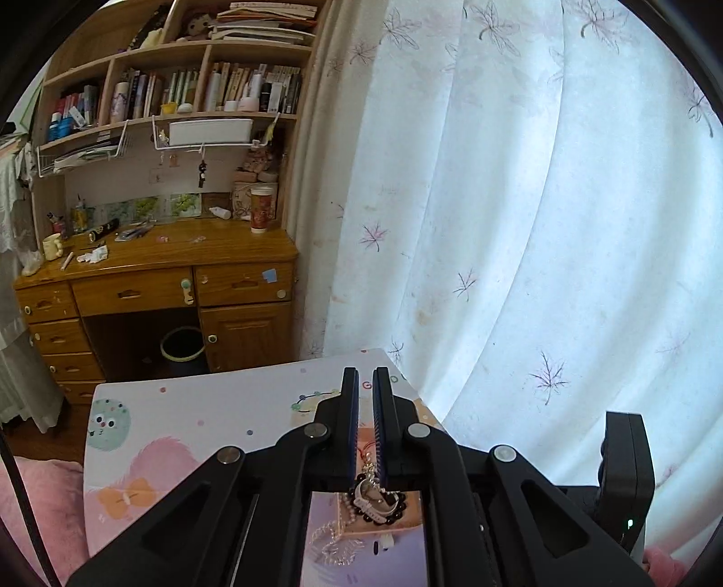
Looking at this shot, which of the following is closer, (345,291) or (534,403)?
(534,403)

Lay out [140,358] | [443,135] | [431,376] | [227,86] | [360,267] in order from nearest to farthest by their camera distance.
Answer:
[443,135] < [431,376] < [360,267] < [227,86] < [140,358]

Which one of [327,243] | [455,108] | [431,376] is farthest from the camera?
[327,243]

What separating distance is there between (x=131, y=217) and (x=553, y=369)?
156.6 centimetres

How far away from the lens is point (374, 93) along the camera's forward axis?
0.418 meters

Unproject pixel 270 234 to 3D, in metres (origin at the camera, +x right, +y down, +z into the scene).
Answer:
(-0.342, -0.276, 1.004)

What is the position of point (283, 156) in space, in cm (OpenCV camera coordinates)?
(-31.0, -60.8, 98.4)

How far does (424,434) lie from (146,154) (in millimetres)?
1434

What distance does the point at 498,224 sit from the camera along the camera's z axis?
1.274ft

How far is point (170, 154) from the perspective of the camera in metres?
0.897

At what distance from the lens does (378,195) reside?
52.9 centimetres

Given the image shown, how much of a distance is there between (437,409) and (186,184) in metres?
1.323

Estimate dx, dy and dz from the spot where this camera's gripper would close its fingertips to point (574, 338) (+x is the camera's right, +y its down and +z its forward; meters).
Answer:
(0.243, 0.002, 0.114)

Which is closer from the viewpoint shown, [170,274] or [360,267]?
[360,267]

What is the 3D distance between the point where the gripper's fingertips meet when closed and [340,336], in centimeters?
55.9

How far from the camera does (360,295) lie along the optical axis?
25.05 inches

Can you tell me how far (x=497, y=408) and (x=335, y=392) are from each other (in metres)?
0.302

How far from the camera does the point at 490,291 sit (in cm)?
43.3

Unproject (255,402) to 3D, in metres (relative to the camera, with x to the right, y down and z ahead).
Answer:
(-0.190, 0.177, 0.463)

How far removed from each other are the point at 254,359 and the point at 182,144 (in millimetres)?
867

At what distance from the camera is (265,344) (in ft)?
3.373

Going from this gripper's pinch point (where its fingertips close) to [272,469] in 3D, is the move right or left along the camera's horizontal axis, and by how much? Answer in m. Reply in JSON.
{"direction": "left", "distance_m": 0.022}

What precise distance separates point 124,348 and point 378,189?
1294 mm

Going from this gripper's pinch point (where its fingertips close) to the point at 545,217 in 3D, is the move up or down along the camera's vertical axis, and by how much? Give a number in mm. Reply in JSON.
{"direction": "up", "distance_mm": 134}

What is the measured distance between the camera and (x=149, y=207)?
0.972 metres

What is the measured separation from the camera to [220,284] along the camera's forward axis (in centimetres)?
82.1
